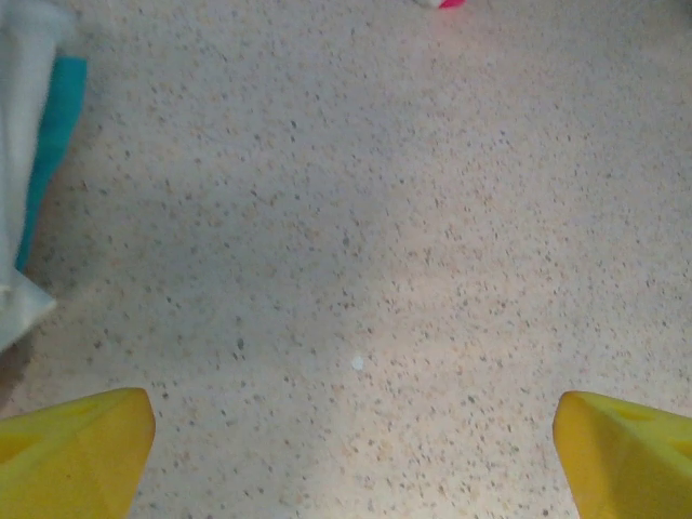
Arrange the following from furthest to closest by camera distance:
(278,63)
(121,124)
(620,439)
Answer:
(278,63), (121,124), (620,439)

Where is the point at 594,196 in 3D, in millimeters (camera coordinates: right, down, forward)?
(203, -51, 342)

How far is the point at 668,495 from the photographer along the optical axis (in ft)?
0.20

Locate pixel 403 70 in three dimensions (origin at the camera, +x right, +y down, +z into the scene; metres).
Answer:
(0.044, -0.142, 0.317)

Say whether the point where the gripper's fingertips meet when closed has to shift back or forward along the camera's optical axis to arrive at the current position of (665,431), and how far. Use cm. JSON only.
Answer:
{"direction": "back", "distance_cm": 2.3}

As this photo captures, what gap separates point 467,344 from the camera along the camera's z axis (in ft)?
0.84

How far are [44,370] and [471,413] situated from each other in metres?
0.22

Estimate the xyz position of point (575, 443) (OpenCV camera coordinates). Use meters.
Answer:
(0.047, 0.038, 0.085)

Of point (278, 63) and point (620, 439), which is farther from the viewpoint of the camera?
point (278, 63)

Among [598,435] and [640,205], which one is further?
[640,205]

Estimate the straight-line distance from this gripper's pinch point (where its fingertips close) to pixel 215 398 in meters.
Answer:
0.13

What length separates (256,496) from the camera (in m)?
0.19

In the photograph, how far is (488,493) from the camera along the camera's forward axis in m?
0.23

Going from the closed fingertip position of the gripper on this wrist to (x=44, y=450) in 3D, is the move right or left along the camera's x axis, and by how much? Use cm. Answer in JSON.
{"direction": "left", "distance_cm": 4.8}

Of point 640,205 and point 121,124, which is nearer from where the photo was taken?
point 121,124

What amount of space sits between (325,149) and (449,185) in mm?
90

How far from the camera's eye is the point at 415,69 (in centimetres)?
32.2

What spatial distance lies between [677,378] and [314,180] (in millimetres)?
298

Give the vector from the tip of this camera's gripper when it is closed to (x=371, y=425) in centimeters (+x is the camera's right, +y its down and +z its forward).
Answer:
(1.2, 5.3, 12.7)

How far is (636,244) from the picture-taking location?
13.36 inches

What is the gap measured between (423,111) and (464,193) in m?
0.07

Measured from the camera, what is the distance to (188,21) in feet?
0.88

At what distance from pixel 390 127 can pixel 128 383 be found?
224mm

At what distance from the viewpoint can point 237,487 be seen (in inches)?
7.51

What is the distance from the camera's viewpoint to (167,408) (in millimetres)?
192

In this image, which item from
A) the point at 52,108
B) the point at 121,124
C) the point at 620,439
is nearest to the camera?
the point at 620,439

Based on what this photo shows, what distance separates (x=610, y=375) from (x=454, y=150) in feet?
0.62
